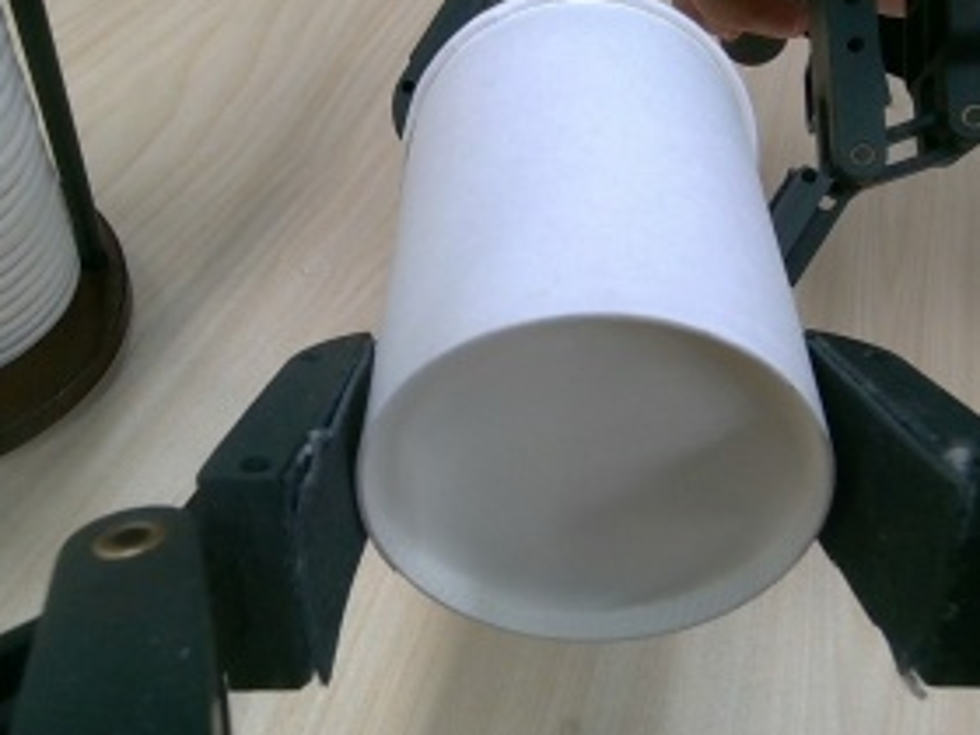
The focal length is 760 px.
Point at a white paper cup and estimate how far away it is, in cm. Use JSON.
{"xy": [600, 460], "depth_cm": 8.3}
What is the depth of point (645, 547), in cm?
8.9
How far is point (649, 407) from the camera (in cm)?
8.0
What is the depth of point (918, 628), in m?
0.073
